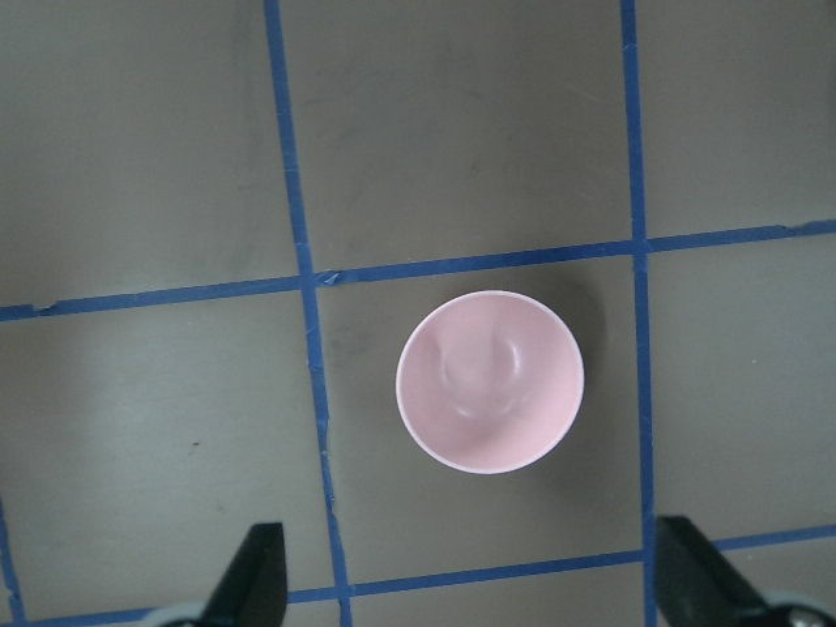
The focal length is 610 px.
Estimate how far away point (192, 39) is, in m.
0.389
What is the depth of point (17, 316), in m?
0.413
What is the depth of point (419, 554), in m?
0.456
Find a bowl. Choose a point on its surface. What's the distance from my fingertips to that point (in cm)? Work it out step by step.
Where the fingertips would meet: pixel (465, 533), depth: about 16.0 cm
Bowl: pixel (489, 385), depth: about 43.0 cm
Ahead = object depth - fingertip depth = 43.0 - 16.0 = 27.0 cm
Right of the fingertips: about 3.7 cm
Down from the fingertips: about -0.8 cm
Straight-line distance = sqrt(ahead^2 + right^2 + down^2) = sqrt(27.0^2 + 3.7^2 + (-0.8)^2) = 27.3 cm
